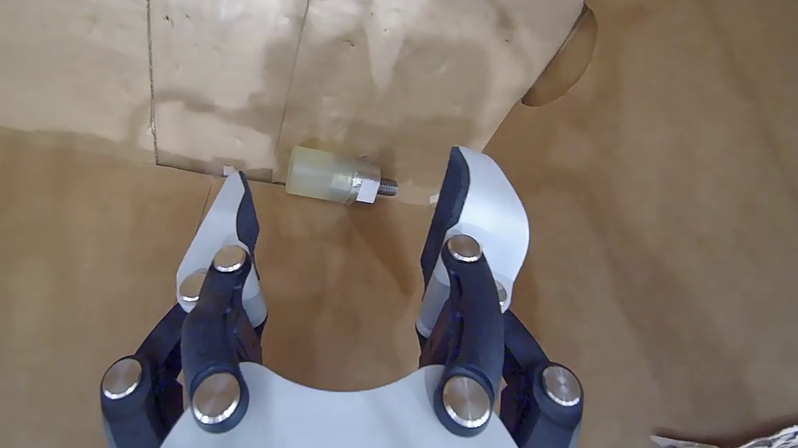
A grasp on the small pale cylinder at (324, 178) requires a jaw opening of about 24 mm.
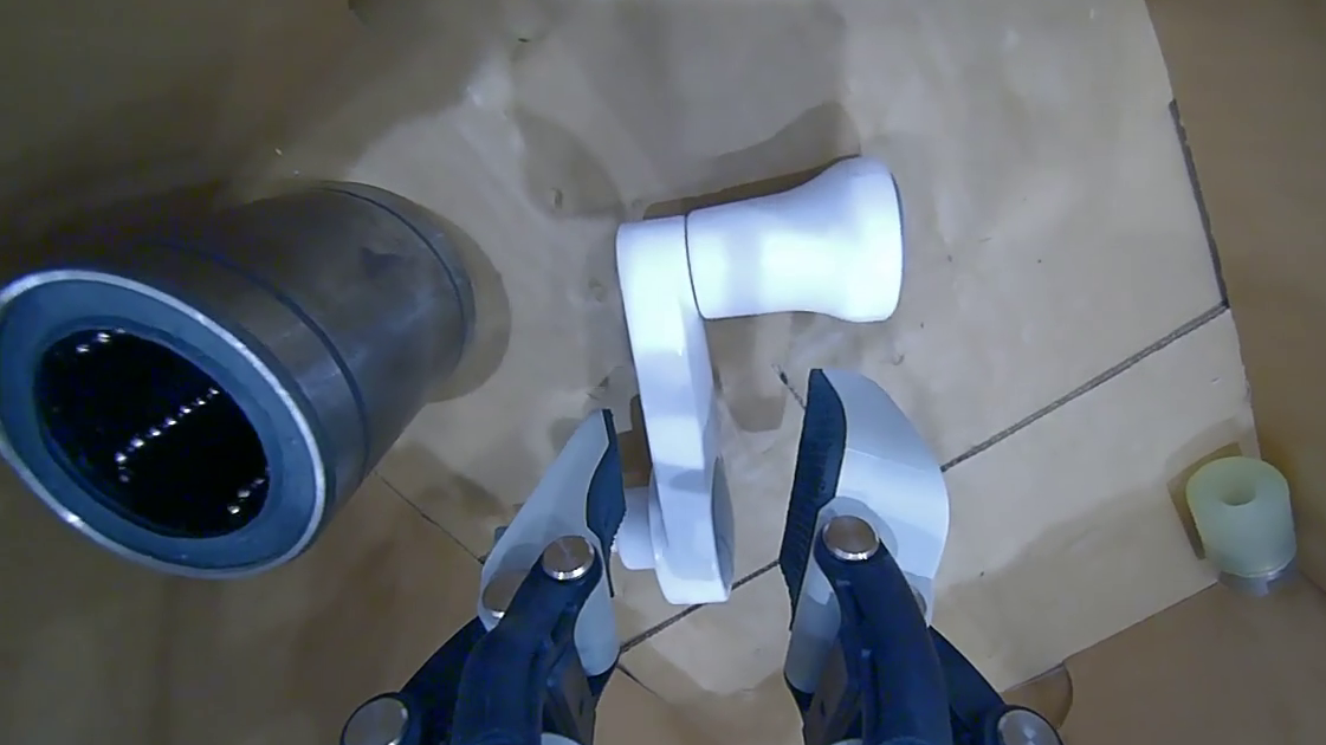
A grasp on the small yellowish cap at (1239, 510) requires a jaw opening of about 28 mm.
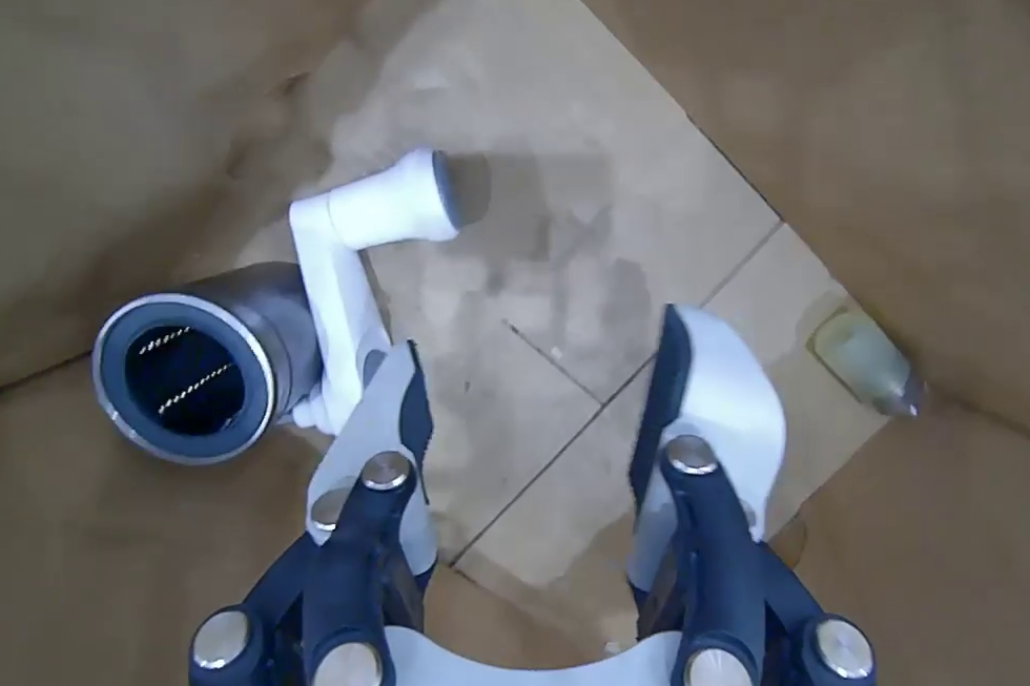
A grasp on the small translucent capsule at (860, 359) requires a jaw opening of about 28 mm.
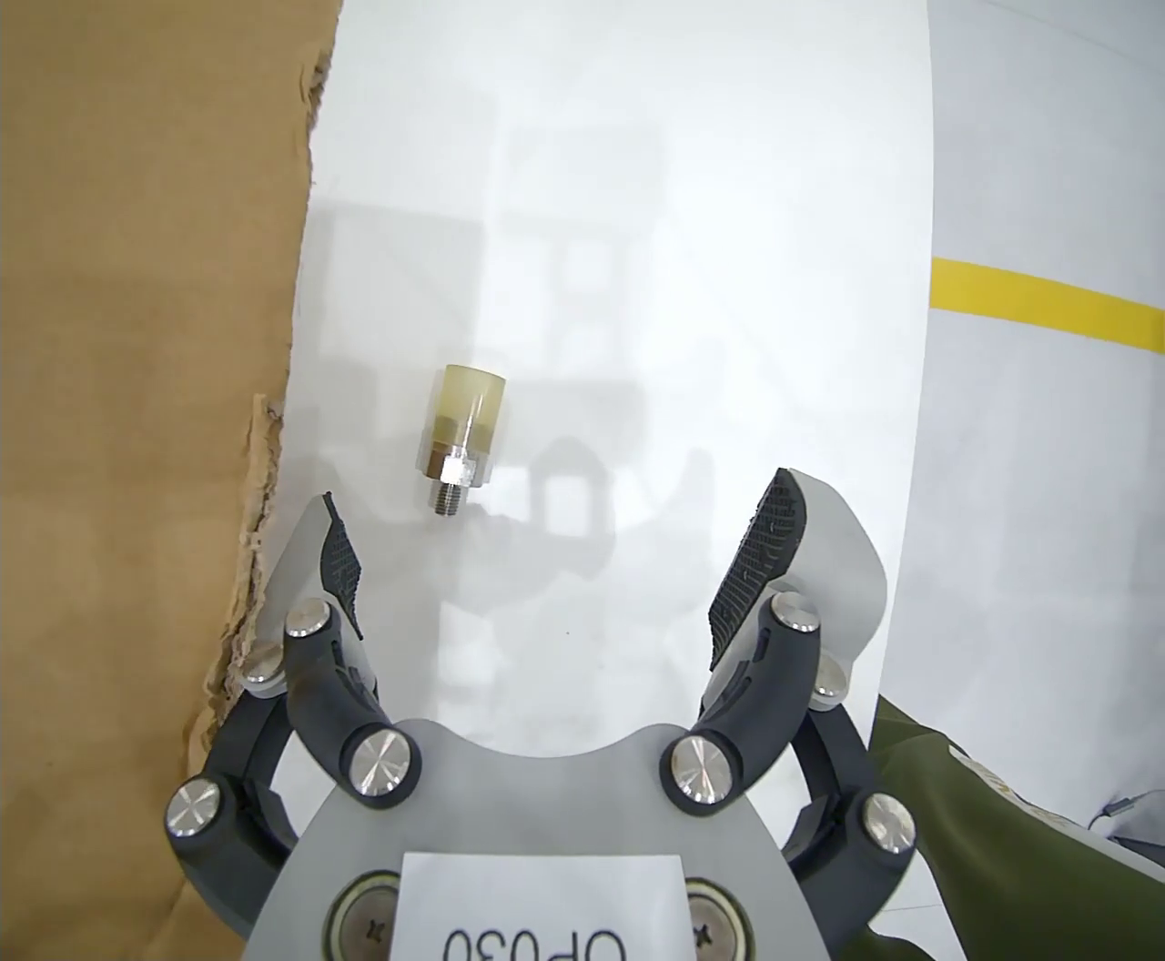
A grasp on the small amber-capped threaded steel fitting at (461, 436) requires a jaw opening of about 24 mm.
